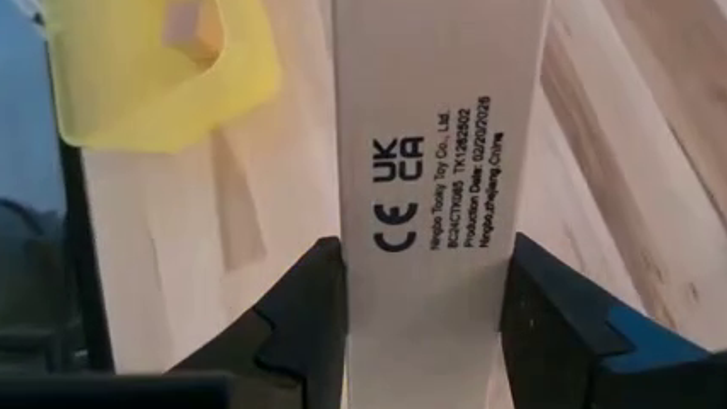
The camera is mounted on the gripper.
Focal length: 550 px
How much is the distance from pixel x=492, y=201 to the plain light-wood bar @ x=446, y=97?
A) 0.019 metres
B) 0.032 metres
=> A) 0.019 metres
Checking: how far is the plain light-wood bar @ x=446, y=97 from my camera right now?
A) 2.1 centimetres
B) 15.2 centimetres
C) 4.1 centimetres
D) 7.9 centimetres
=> D) 7.9 centimetres
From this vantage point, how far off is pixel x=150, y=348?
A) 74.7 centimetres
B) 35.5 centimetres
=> B) 35.5 centimetres
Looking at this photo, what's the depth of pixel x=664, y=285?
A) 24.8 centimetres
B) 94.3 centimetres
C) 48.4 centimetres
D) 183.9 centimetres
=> A) 24.8 centimetres
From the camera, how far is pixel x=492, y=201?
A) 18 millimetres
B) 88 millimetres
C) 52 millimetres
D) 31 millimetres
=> B) 88 millimetres
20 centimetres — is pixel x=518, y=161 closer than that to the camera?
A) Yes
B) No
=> A) Yes
